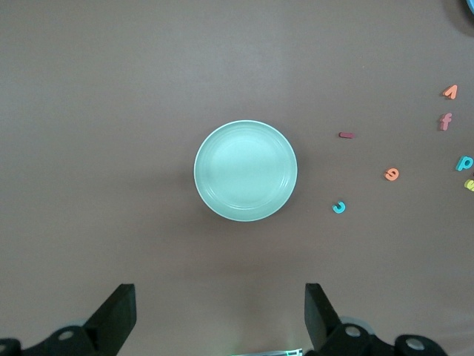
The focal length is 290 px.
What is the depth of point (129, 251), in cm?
60.6
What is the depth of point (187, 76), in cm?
52.8
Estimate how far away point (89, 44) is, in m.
0.508
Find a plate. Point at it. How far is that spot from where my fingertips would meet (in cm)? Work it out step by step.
Where the fingertips would meet: at (221, 289), depth ≈ 16.4 cm
Plate: at (246, 167), depth ≈ 57.1 cm
Ahead = object depth - fingertip depth = 57.1 - 16.4 = 40.7 cm
Right of the fingertips ≈ 2.4 cm
Down from the fingertips ≈ -9.0 cm
Distance = sqrt(ahead^2 + right^2 + down^2) = sqrt(40.7^2 + 2.4^2 + (-9.0)^2) = 41.8 cm
